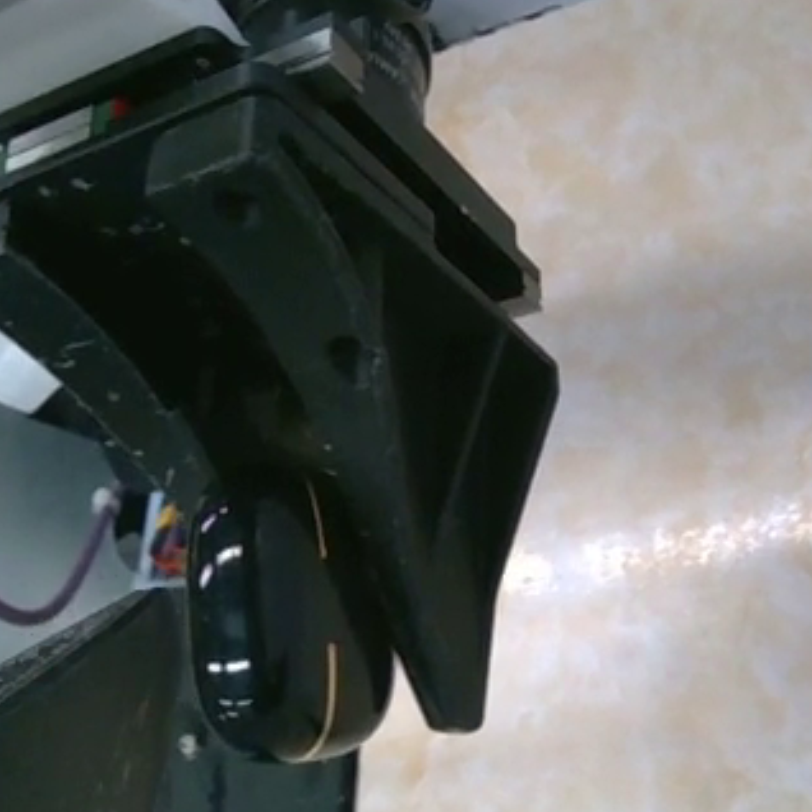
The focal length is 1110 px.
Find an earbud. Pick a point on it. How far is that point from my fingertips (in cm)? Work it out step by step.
Where the fingertips would meet: at (515, 612), depth ≈ 14.9 cm
Earbud: at (292, 654), depth ≈ 18.7 cm
Ahead = object depth - fingertip depth = 18.7 - 14.9 = 3.8 cm
Right of the fingertips ≈ -3.9 cm
Down from the fingertips ≈ 1.2 cm
Distance = √(ahead² + right² + down²) = √(3.8² + (-3.9)² + 1.2²) = 5.6 cm
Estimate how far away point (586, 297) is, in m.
0.50
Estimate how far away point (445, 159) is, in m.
0.21
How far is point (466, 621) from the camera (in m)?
0.22
